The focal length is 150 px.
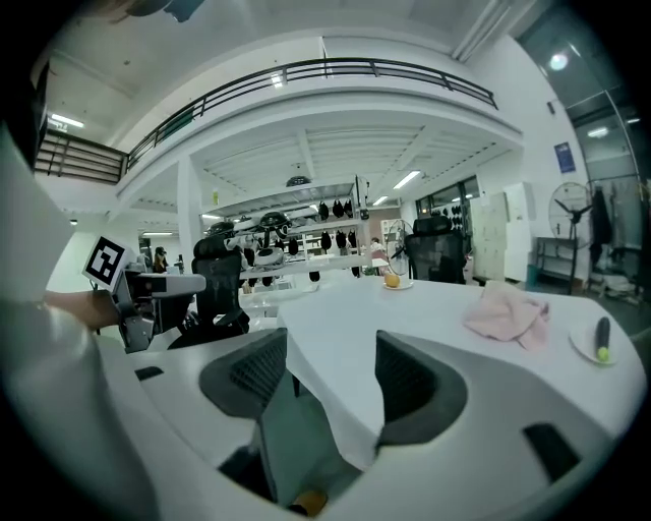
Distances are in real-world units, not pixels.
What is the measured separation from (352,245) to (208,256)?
1683 millimetres

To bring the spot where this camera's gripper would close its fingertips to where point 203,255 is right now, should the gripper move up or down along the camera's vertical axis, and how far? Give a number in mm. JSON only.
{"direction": "up", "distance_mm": 66}

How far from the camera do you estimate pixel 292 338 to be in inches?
16.76

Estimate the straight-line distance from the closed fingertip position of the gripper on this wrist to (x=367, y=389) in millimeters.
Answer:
229

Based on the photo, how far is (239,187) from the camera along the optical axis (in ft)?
10.884

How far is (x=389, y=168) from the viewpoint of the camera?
10.880ft

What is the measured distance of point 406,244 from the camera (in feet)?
4.294

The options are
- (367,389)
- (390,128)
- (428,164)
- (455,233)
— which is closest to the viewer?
(367,389)

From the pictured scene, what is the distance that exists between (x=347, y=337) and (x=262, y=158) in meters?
2.995

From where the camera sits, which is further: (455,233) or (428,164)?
(428,164)

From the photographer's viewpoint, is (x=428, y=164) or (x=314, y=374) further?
(x=428, y=164)

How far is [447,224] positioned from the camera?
1.138 metres

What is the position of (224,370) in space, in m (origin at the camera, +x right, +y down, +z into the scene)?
(-0.043, 0.048, 0.049)

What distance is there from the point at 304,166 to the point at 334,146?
0.842 metres

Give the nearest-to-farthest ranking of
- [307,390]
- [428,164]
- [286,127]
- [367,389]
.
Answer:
[367,389]
[307,390]
[286,127]
[428,164]

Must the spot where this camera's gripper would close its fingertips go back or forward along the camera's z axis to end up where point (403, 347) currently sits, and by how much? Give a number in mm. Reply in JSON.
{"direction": "back", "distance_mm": 41}

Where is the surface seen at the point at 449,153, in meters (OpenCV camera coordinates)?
(2.633, -2.254, 2.405)

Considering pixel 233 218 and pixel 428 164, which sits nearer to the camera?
pixel 233 218

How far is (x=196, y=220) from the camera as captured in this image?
154.1cm

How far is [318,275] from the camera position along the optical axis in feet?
7.077

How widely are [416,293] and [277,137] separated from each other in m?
2.530

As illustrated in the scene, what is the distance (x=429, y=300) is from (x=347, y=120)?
1.964m

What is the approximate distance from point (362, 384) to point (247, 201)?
1.843 meters

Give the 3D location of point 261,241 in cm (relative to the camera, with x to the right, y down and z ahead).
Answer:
(-66.9, -16.3, 150.6)

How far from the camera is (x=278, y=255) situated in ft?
5.606

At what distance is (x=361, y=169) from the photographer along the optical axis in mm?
3297

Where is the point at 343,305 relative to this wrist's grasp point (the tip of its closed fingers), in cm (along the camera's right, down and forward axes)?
(7.2, 14.0, 48.9)
